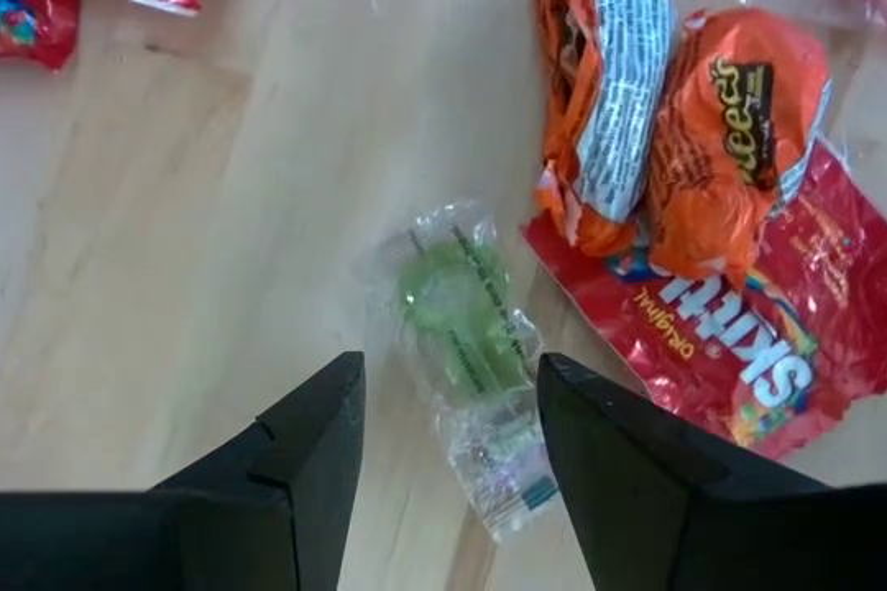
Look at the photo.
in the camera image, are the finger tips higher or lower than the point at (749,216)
lower
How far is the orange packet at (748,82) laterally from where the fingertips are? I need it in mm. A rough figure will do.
65 millimetres to the right
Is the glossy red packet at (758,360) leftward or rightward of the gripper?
right
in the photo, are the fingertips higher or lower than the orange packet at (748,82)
lower
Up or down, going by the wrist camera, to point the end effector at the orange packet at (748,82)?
up
